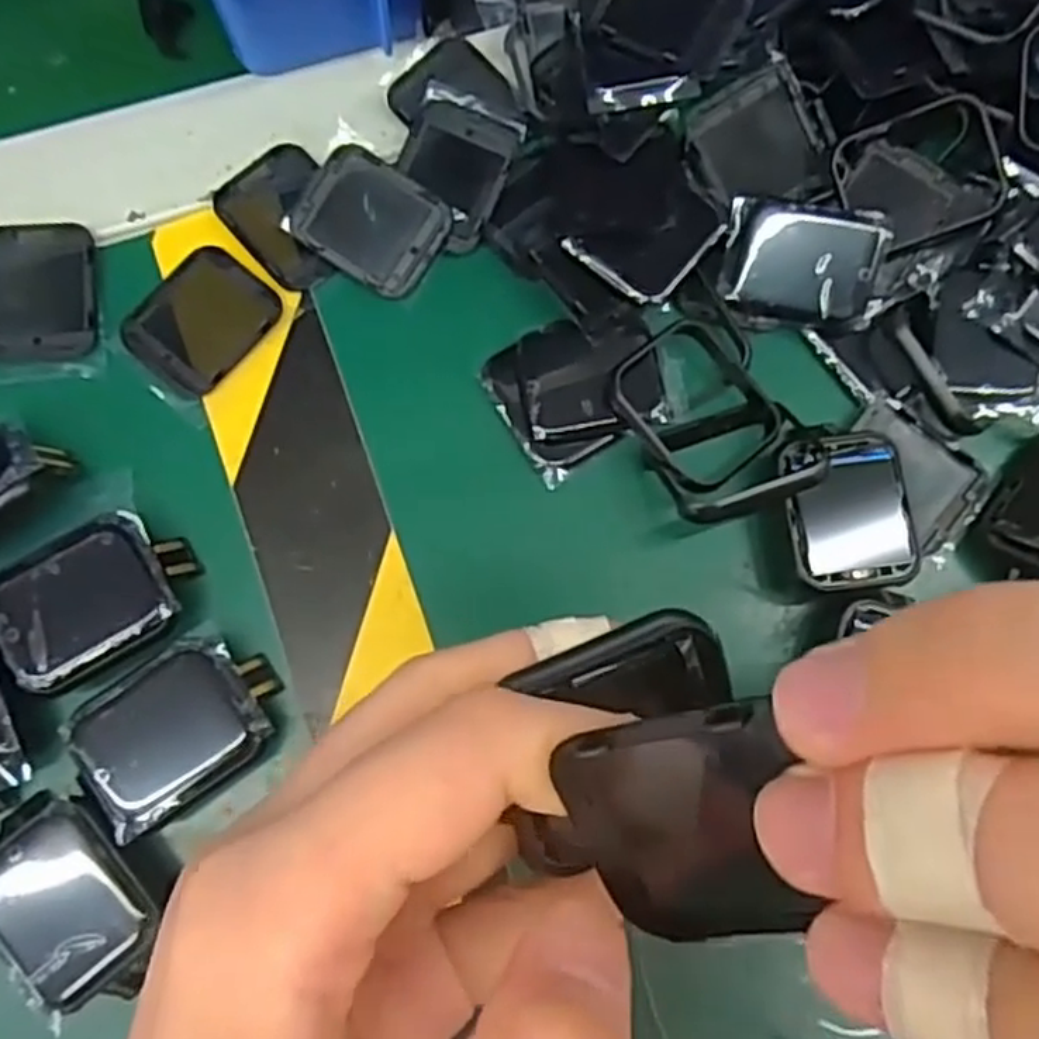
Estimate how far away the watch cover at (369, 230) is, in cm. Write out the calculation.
Opposite edges: (309, 181), (432, 262)
Actual span ≈ 4.3 cm
Apparent span = √((432 − 309)² + (262 − 181)²) = 147 px
Focal length ≈ 920 px
Depth = focal length × actual span / apparent span = 920 × 4.3 / 147 = 26.9 cm
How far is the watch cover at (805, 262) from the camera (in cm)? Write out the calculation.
Opposite edges: (726, 250), (877, 276)
Actual span ≈ 4.4 cm
Apparent span = √((877 − 726)² + (276 − 250)²) = 153 px
Depth = focal length × actual span / apparent span = 920 × 4.4 / 153 = 26.5 cm
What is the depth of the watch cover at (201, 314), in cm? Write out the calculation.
Opposite edges: (251, 272), (151, 372)
Actual span ≈ 4.0 cm
Apparent span = √((251 − 151)² + (372 − 272)²) = 141 px
Depth = focal length × actual span / apparent span = 920 × 4.0 / 141 = 26.1 cm
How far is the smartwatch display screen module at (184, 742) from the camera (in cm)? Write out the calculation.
Opposite edges: (83, 786), (248, 683)
Actual span ≈ 4.9 cm
Apparent span = √((248 − 83)² + (786 − 683)²) = 195 px
Depth = focal length × actual span / apparent span = 920 × 4.9 / 195 = 23.1 cm
